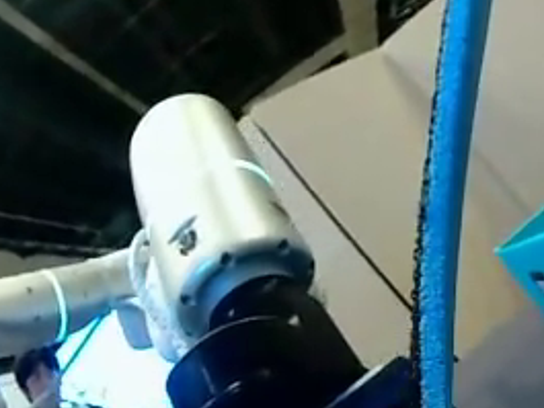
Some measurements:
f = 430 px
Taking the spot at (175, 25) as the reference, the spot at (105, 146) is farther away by 0.7 m.
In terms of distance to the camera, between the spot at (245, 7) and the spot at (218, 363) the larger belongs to the spot at (245, 7).
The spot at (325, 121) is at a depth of 1.8 m.
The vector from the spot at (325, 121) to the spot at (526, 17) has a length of 1.0 m.
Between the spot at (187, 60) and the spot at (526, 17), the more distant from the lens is the spot at (187, 60).
